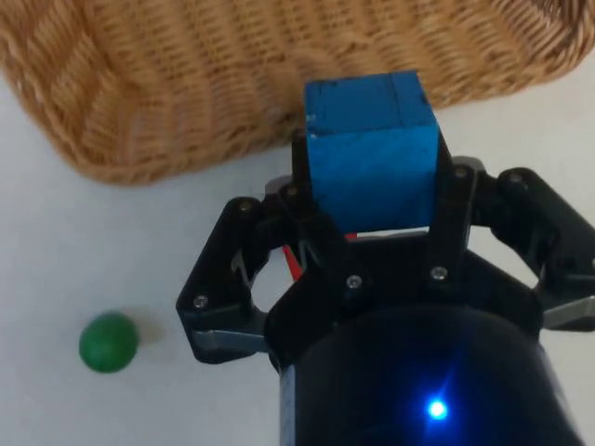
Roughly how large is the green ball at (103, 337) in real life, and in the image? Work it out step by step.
Real size: about 4.3 cm
Edge pixels: (89, 323), (129, 363)
Size in the image = sqrt((129 - 89)^2 + (363 - 323)^2) = 57 px
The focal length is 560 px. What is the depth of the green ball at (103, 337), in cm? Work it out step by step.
Distance from the camera = focal length * real size / size in the image = 560 * 4.3 / 57 = 42.2 cm
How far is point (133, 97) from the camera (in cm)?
33.9
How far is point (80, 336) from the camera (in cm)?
43.6
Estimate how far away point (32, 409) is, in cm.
51.2
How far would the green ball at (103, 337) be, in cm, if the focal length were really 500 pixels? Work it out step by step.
Distance from the camera = focal length * real size / size in the image = 500 * 4.3 / 57 = 37.7 cm
